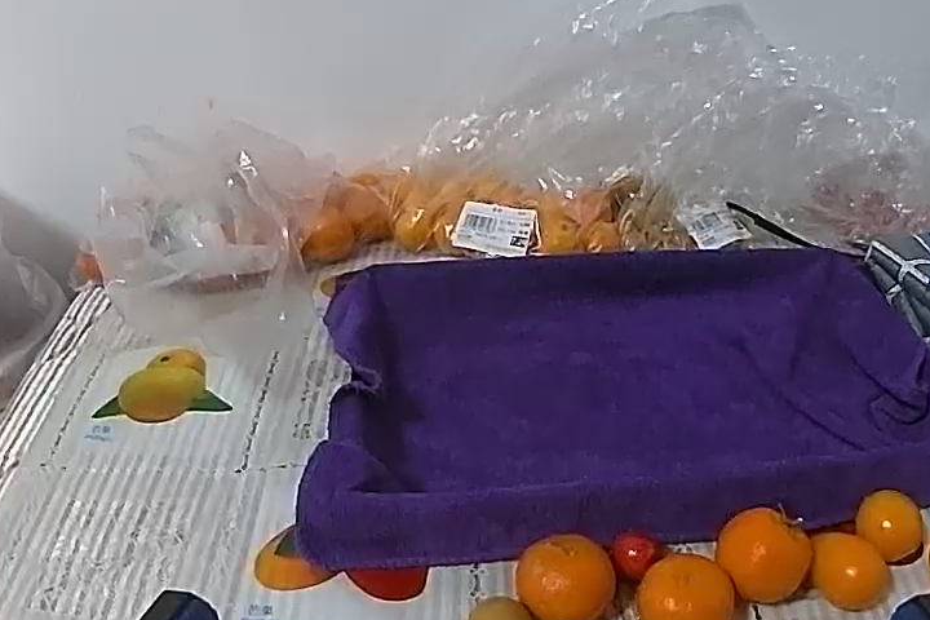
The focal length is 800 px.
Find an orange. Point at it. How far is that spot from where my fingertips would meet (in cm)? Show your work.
Where the fingertips would meet: at (555, 579), depth ≈ 13.1 cm
Orange: at (566, 574), depth ≈ 31.7 cm
Forward = object depth − fingertip depth = 31.7 − 13.1 = 18.6 cm
Right of the fingertips ≈ 0.4 cm
Down from the fingertips ≈ 4.7 cm
Total distance = √(forward² + right² + down²) = √(18.6² + 0.4² + 4.7²) = 19.2 cm
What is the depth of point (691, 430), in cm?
42.6
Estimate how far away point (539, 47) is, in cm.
58.9
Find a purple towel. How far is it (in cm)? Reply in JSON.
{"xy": [667, 393], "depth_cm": 45.0}
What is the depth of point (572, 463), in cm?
40.4
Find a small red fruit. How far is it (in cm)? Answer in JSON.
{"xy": [637, 550], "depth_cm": 33.8}
